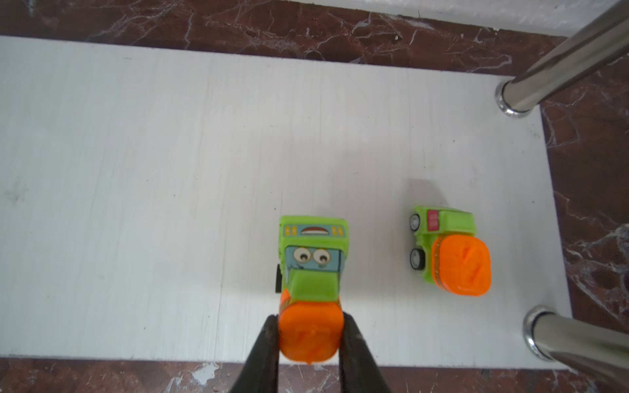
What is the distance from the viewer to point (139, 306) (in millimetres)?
137

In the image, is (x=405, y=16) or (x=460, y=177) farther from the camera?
(x=405, y=16)

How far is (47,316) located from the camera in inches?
5.28

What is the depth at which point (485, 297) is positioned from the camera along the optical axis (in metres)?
0.148

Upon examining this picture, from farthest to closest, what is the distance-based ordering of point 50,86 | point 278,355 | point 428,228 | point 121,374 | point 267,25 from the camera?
point 267,25 → point 121,374 → point 50,86 → point 428,228 → point 278,355

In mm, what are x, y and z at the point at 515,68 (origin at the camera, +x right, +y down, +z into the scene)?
(244, -141, 258)

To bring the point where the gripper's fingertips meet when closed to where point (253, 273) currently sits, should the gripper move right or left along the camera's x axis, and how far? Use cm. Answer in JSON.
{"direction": "left", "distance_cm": 3.3}

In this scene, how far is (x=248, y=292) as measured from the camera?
0.142m

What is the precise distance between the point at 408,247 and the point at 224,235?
123mm

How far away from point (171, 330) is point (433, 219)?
171 millimetres

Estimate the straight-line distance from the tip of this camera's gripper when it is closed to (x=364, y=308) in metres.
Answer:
0.065

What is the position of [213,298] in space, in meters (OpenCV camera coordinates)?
(-0.058, 0.060, 0.140)

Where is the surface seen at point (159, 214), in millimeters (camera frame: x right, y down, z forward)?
(-96, 10, 146)

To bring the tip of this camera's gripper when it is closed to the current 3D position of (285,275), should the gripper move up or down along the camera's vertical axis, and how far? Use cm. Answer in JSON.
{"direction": "up", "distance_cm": 2.2}

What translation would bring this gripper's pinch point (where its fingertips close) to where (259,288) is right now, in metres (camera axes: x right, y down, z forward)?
(-0.029, 0.004, 0.048)

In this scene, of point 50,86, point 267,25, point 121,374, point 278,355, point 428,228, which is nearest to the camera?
point 278,355

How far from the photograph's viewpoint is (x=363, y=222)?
5.97 inches

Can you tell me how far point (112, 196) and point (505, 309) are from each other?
27.0 cm

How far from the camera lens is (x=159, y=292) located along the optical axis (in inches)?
5.47

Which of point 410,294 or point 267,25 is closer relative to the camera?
point 410,294

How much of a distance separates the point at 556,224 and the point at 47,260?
343mm

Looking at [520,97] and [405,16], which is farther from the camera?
[405,16]

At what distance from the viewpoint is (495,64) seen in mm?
258

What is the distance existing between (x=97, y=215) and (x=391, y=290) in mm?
197

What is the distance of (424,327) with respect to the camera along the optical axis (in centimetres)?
14.4

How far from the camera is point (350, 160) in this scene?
159 mm

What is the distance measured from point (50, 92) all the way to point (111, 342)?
0.167 metres
